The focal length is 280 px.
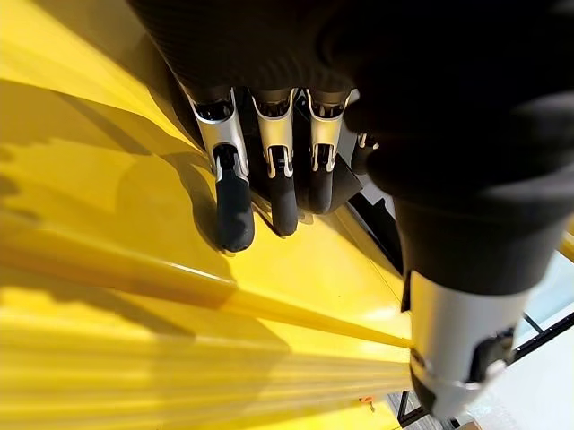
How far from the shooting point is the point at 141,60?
0.610ft

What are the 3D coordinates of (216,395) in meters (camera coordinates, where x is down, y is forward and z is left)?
(0.056, 0.095, 0.026)

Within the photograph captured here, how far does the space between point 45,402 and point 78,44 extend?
0.541ft

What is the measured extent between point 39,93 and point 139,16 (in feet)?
0.189

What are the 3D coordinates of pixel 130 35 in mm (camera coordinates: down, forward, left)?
(-138, 197, 115)

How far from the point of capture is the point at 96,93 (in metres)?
0.121

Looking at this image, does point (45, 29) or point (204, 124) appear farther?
point (45, 29)

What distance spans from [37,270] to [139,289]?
22 millimetres

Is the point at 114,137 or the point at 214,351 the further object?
the point at 114,137

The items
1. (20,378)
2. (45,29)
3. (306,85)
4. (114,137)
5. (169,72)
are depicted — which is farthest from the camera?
(169,72)

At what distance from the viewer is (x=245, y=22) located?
0.200 ft

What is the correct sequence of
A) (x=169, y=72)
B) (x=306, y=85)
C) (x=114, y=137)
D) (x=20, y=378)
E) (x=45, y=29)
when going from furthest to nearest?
(x=169, y=72), (x=45, y=29), (x=114, y=137), (x=306, y=85), (x=20, y=378)

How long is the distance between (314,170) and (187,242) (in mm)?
92

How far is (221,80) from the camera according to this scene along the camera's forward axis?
0.270 feet

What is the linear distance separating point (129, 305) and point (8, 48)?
0.387 ft

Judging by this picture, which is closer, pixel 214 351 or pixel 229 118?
pixel 214 351

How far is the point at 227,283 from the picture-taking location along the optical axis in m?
0.090

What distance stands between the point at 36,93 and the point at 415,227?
12.9 cm

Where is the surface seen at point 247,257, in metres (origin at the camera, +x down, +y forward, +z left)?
(0.010, 0.111, 0.018)

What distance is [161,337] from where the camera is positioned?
0.227 feet

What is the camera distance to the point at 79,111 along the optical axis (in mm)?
104

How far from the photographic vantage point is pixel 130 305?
0.227 feet

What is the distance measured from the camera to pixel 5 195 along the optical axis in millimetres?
62
